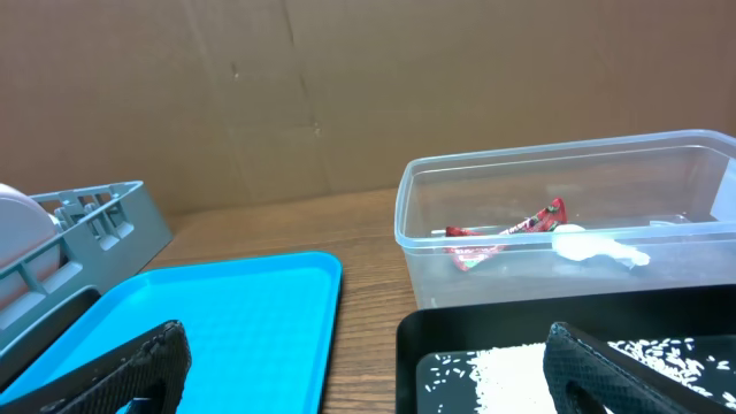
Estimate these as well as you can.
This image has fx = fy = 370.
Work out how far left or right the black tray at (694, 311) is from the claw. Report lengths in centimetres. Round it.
24 cm to the right
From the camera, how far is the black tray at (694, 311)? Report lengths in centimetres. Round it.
27 cm
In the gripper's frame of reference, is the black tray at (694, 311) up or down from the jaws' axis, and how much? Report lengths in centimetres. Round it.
11 cm down
